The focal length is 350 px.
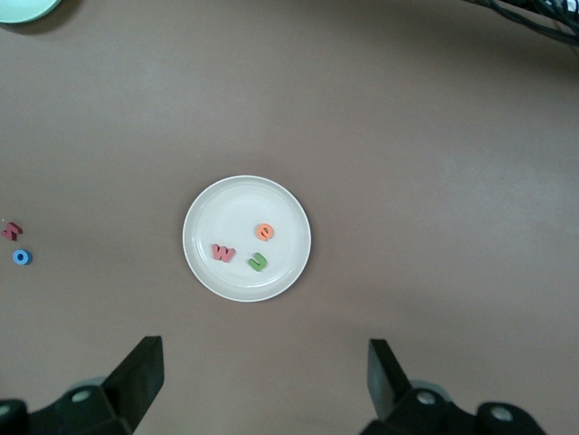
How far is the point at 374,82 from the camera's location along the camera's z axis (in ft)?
1.753

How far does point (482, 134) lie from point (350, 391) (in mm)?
472

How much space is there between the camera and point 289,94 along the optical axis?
1.768ft

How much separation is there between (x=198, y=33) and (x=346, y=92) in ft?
0.797

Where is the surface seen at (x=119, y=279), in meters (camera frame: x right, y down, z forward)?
(-0.286, 0.101, 0.580)

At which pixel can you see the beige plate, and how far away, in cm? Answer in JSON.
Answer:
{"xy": [227, 214], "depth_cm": 55.7}

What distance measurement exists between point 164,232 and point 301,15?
0.399 meters

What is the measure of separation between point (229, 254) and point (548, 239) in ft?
1.683

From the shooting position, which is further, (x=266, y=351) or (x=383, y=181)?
(x=266, y=351)

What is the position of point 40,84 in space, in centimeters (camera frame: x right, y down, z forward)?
(-39.6, -21.1, 54.6)

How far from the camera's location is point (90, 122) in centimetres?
55.1

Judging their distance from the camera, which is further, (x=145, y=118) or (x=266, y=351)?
(x=266, y=351)

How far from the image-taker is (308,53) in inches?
20.92

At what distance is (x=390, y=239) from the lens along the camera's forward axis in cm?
56.2

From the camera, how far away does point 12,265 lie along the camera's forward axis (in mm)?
581

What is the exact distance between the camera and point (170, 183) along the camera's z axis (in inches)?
22.03

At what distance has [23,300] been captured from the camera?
1.931 feet
